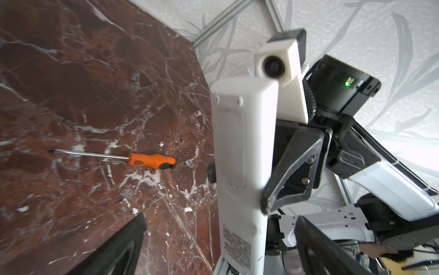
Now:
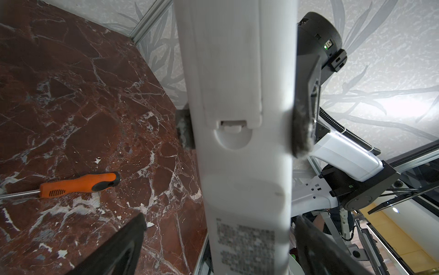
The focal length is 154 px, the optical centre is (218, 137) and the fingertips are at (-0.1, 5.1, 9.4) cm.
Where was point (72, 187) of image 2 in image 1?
[147, 161]
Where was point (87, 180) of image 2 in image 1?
[157, 159]
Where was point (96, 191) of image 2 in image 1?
[160, 169]
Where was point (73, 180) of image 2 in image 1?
[149, 156]
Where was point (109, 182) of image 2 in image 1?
[170, 164]
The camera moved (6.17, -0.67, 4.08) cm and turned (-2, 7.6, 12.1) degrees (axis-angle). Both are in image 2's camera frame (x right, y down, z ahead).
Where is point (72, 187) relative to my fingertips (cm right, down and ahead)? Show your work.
In image 1: (147, 161)
Lens distortion: small
With the camera's turn undone = (147, 161) rotated by (2, -7.6, -12.1) degrees = (128, 175)
Shift in x = 128 - 72 = 56 px
Pixels from centre = 128 - 218 = -90 px
Depth = (focal length × move right - pixels from centre × move ahead) / shift = (154 × 6.17 - (-90) × 4.08) / 56 = (950.18 - (-367.2)) / 56 = 1317.38 / 56 = 23.5 cm
Right of the camera ≈ -22.4 cm
Down from the camera ≈ 7.2 cm
From the fingertips = (right, down, depth) - fingertips = (-22.4, 7.2, 23.5) - (-0.1, 5.1, 9.4) = (-22.3, 2.1, 14.1) cm
Would closing now pinch that exact spot? no
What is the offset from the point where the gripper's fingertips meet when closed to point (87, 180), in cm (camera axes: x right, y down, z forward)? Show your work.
In image 1: (157, 159)
Lens distortion: small
With the camera's turn undone = (157, 159) rotated by (2, -7.6, -12.1) degrees = (138, 170)
Shift in x = 138 - 87 = 51 px
Pixels from centre = 138 - 218 = -80 px
Depth = (focal length × move right - pixels from centre × move ahead) / shift = (154 × 6.17 - (-80) × 4.08) / 51 = (950.18 - (-326.4)) / 51 = 1276.58 / 51 = 25.0 cm
Right of the camera ≈ -21.2 cm
Down from the camera ≈ 6.7 cm
From the fingertips = (right, down, depth) - fingertips = (-21.2, 6.7, 25.0) - (-0.1, 5.1, 9.4) = (-21.1, 1.6, 15.6) cm
Would closing now pinch that exact spot? no
